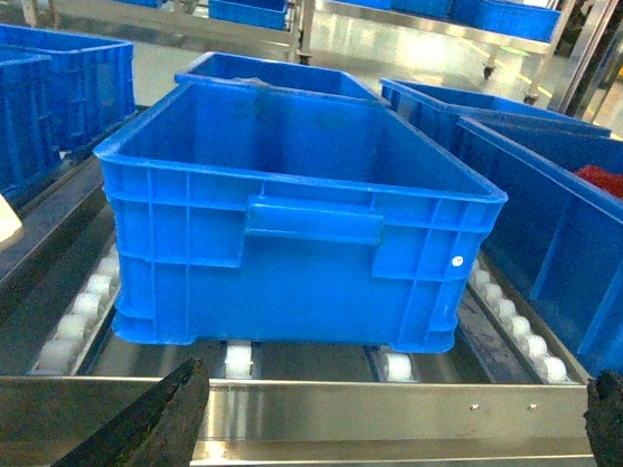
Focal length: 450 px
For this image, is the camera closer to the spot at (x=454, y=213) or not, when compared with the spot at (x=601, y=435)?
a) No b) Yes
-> a)
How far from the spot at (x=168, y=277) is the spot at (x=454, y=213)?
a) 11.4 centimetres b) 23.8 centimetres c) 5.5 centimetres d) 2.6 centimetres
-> b)
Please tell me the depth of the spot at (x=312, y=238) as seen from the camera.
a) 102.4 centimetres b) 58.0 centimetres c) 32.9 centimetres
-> c)
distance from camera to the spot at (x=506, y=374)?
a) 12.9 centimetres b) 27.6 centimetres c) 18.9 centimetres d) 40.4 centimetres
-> d)
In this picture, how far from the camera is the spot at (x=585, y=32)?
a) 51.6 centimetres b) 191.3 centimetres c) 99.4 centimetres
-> c)
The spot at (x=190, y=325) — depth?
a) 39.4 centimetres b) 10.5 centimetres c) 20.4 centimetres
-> a)
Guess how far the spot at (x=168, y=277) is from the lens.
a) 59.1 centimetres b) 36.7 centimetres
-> b)
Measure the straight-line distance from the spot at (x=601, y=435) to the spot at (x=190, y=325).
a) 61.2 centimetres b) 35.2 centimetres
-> b)
